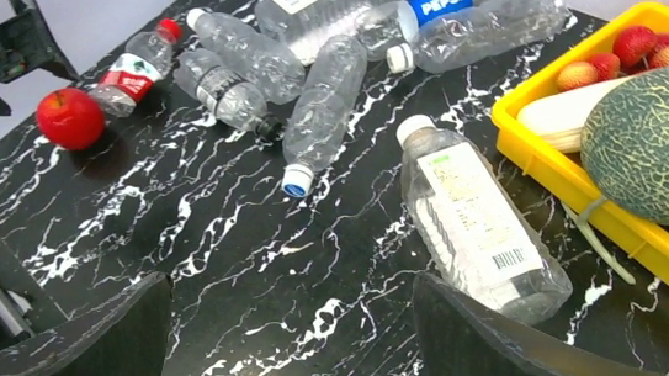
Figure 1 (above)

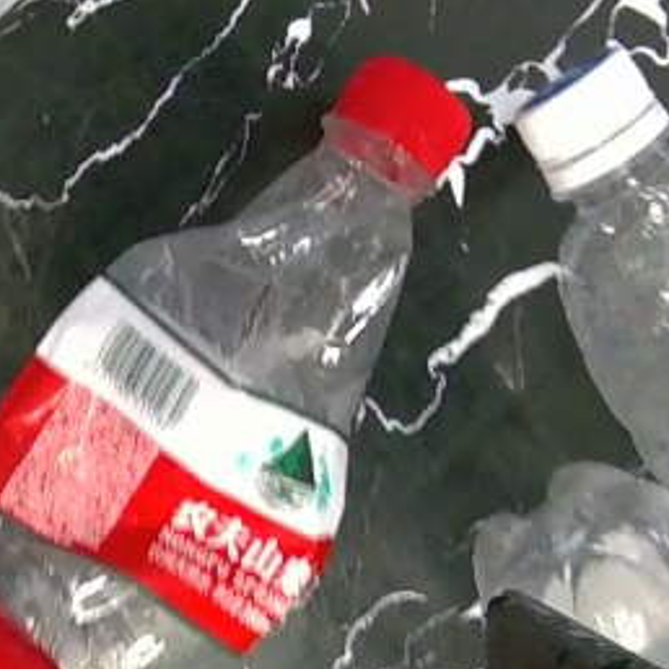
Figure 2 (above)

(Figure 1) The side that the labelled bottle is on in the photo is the right.
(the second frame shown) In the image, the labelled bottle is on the left.
